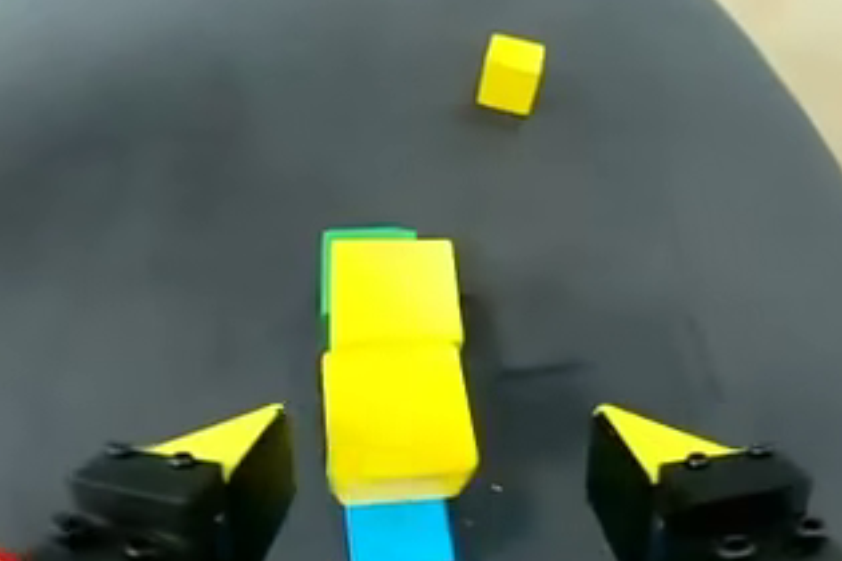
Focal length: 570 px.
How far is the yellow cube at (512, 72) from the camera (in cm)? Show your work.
Real span ≈ 4.3 cm
Edge pixels: (503, 111), (521, 38)
Span in the image = √((521 - 503)² + (111 - 38)²) = 75 px
Distance from the camera = focal length · real span / span in the image = 570 · 4.3 / 75 = 32.7 cm
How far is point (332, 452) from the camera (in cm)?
10.5
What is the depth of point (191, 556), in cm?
5.9
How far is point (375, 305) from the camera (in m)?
0.127
